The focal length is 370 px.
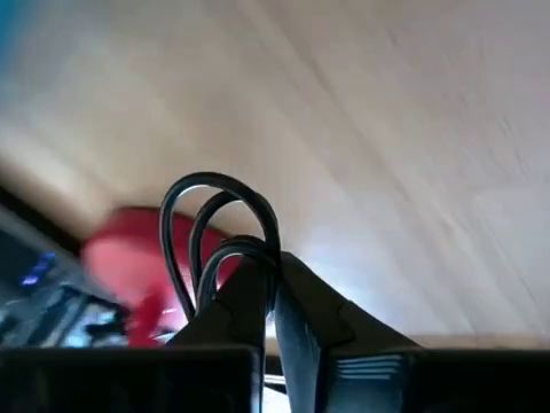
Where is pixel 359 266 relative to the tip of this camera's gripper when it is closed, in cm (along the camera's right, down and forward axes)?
(4.6, 1.3, 10.0)

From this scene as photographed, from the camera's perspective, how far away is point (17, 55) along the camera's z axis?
166mm

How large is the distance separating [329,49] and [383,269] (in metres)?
0.124

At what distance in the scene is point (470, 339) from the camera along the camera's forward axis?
230 millimetres

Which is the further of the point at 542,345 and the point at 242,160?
the point at 542,345

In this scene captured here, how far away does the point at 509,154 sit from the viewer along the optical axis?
0.134m

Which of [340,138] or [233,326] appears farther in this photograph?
[340,138]

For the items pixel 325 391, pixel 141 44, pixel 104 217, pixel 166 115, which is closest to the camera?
pixel 325 391

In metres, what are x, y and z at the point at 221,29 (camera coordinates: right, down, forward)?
(-0.019, -0.062, 0.129)

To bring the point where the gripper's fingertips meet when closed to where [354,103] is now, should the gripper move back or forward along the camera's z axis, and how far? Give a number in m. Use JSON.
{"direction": "forward", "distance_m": 0.027}

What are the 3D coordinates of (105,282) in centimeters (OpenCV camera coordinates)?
(-12.8, 5.8, 26.9)

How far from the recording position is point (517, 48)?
10.9cm

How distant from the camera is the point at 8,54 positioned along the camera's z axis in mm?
167

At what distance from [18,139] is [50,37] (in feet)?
0.319

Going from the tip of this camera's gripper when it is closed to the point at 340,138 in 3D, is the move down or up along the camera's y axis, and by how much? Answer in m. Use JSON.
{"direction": "up", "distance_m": 0.047}

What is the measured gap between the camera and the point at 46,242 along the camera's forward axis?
279mm

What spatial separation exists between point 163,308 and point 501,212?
21.0cm

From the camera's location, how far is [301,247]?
0.212 metres

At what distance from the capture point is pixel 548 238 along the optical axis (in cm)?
15.6

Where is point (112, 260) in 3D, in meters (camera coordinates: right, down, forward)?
(-0.110, 0.037, 0.241)

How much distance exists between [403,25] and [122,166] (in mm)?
160

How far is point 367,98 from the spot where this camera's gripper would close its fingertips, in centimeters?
7.0

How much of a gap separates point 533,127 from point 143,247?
0.194 meters

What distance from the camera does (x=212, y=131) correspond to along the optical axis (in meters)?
0.167

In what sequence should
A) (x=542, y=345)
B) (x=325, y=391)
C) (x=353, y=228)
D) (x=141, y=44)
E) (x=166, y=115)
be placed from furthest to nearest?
(x=542, y=345) → (x=353, y=228) → (x=166, y=115) → (x=141, y=44) → (x=325, y=391)

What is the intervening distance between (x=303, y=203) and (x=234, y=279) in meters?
0.105
